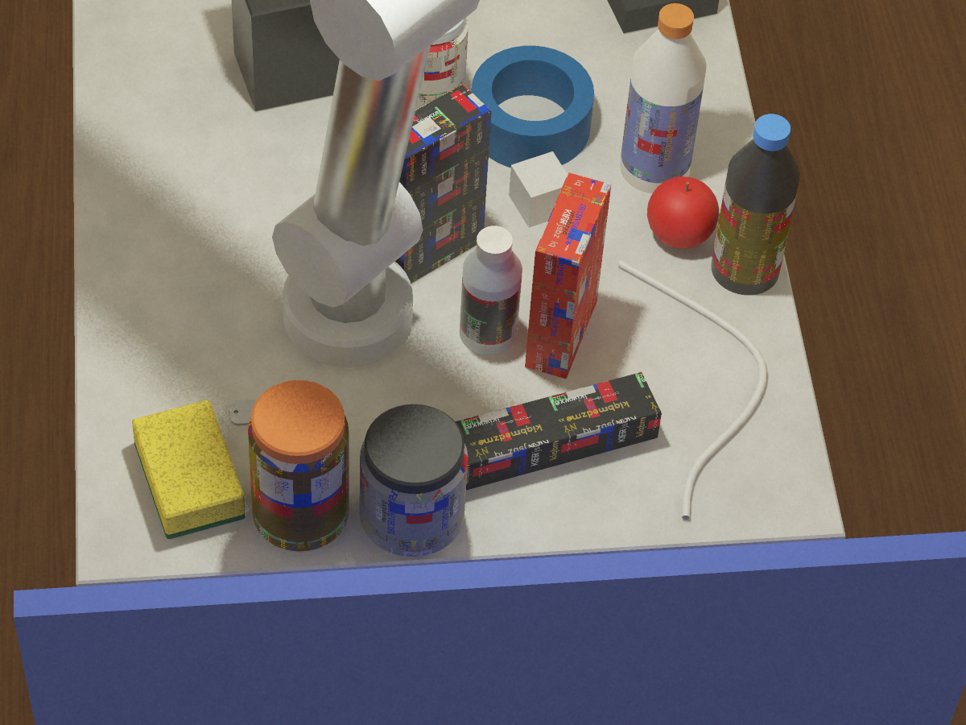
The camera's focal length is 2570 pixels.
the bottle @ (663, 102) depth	2.26 metres
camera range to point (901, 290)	3.51 metres
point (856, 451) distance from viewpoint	3.34 metres
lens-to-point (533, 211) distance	2.31 metres
